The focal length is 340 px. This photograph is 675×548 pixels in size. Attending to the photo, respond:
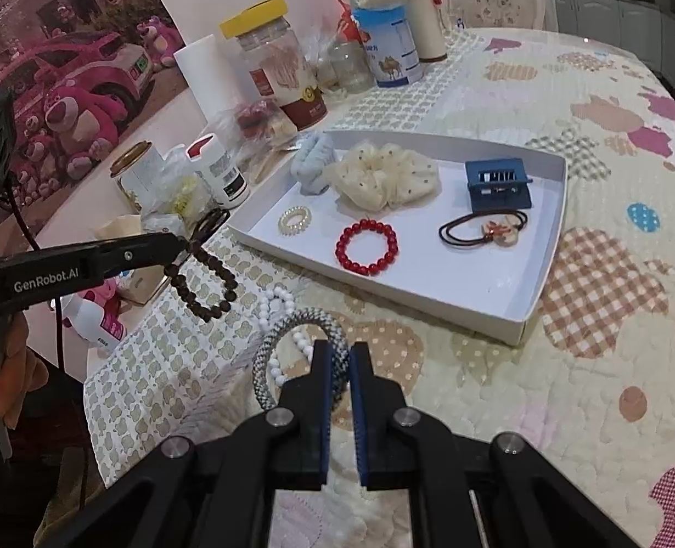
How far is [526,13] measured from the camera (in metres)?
0.946

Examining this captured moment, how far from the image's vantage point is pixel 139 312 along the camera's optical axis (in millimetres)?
403

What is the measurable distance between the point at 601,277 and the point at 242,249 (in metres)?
0.382

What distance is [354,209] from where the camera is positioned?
14.40 inches

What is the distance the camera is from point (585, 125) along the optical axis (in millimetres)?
336

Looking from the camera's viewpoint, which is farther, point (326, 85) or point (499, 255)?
point (326, 85)

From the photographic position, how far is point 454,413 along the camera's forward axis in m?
0.204

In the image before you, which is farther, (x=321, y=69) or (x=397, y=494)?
(x=321, y=69)

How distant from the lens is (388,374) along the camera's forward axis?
24.0cm

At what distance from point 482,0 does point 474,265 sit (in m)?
1.462

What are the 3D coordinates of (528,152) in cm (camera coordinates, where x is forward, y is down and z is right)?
(29.8, -12.8, 20.4)

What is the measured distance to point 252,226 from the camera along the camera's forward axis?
41.3 cm

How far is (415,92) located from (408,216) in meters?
0.341

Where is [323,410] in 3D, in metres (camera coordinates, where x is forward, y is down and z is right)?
(0.082, 0.035, -0.004)

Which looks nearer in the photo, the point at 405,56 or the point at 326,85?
the point at 405,56

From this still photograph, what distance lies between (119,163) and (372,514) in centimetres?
52.0

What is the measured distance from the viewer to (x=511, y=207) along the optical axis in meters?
0.290
